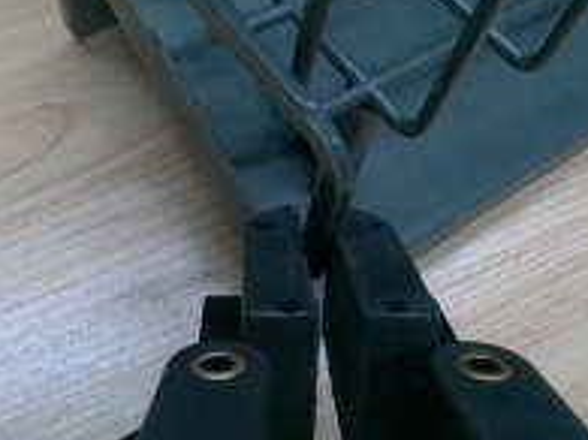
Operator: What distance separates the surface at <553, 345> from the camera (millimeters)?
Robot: From the viewpoint of this photo, the surface at <553, 345> is 141 millimeters away.
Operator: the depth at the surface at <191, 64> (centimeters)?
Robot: The surface at <191, 64> is at a depth of 12.4 centimeters.
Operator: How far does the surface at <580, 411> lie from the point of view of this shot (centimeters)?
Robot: The surface at <580, 411> has a depth from the camera of 13.4 centimeters.
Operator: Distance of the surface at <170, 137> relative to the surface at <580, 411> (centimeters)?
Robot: The actual distance between the surface at <580, 411> and the surface at <170, 137> is close to 10.5 centimeters.
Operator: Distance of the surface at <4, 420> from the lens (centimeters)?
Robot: The camera is separated from the surface at <4, 420> by 11.5 centimeters.
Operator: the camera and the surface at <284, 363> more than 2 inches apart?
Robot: yes
